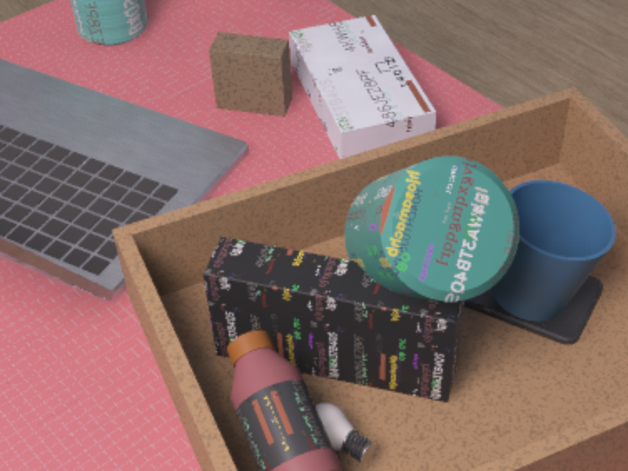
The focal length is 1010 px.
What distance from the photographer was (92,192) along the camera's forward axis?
870 mm

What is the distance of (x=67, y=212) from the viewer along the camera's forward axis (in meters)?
0.852

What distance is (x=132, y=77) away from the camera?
3.301 feet

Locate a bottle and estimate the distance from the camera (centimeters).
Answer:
[281, 421], 63.2 centimeters

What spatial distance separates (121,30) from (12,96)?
13.1 centimetres

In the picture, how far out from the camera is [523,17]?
217.9 cm

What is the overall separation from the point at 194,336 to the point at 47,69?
39.1 centimetres

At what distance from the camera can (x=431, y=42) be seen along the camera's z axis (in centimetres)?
212.3

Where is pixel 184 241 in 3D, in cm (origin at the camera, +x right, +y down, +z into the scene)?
(-9.7, 0.5, 76.8)

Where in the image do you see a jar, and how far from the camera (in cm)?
(435,229), 60.0 cm

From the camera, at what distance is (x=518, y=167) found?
871 mm

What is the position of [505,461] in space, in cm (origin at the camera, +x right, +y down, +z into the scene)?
(11.3, 13.4, 59.3)

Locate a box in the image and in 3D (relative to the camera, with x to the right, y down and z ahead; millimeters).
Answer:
[251,74], at (-57, -146, 928)

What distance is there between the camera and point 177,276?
789 mm

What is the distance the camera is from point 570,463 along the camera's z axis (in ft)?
2.018
